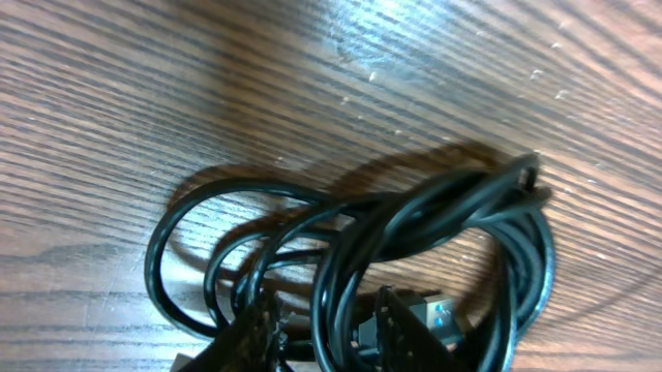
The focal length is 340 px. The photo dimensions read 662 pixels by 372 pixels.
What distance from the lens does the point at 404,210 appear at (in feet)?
0.311

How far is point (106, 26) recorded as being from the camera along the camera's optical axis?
8.6cm

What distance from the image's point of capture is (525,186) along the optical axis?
112 millimetres

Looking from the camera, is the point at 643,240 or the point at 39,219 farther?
the point at 643,240

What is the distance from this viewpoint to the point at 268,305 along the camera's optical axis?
79 millimetres

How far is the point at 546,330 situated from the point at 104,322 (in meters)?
0.190

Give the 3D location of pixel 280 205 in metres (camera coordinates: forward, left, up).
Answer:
(0.113, 0.017, -0.006)

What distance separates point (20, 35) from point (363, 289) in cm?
13.0

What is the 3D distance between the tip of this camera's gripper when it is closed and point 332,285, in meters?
0.006

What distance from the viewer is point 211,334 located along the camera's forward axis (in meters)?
0.125

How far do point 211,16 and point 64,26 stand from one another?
0.120 feet

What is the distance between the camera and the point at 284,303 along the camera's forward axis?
0.130m

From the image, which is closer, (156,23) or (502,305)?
(156,23)

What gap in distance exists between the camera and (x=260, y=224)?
115mm

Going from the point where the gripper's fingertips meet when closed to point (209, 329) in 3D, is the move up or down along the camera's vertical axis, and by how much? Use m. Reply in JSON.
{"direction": "down", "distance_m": 0.020}

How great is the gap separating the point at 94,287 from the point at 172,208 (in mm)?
45

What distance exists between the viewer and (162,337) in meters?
0.129

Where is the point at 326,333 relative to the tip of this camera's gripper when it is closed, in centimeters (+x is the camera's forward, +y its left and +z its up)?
(1.1, 0.1, -1.3)

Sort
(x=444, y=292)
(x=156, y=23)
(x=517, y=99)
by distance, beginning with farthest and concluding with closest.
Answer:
(x=444, y=292) > (x=517, y=99) > (x=156, y=23)

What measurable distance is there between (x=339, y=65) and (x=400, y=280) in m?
0.085

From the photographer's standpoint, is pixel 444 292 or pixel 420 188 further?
pixel 444 292

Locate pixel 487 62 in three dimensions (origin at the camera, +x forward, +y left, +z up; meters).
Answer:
(0.103, -0.048, 0.039)

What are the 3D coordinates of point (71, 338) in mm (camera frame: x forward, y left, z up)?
(124, 97, -56)

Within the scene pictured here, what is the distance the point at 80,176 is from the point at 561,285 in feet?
0.623

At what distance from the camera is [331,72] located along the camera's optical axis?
0.098 m

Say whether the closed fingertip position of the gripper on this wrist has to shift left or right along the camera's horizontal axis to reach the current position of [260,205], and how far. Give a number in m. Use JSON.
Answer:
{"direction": "left", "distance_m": 0.023}

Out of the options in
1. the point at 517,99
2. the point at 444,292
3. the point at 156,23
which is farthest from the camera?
the point at 444,292
